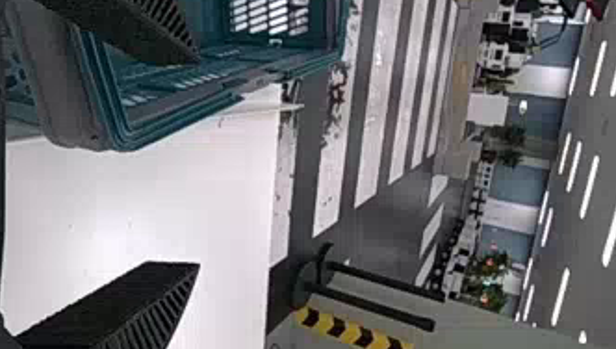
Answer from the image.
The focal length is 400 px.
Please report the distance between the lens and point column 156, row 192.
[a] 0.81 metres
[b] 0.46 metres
[b]
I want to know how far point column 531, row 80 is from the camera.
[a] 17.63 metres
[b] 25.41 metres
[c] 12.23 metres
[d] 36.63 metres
[c]
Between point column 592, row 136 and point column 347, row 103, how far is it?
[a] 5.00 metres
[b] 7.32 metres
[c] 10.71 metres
[b]
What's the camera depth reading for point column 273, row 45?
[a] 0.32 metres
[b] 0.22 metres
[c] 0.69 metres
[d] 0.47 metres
[d]
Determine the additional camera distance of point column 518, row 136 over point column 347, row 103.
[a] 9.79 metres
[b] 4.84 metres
[a]
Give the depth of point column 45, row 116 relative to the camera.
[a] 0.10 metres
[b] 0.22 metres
[b]
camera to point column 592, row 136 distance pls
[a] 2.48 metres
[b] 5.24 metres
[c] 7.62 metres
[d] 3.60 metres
[c]
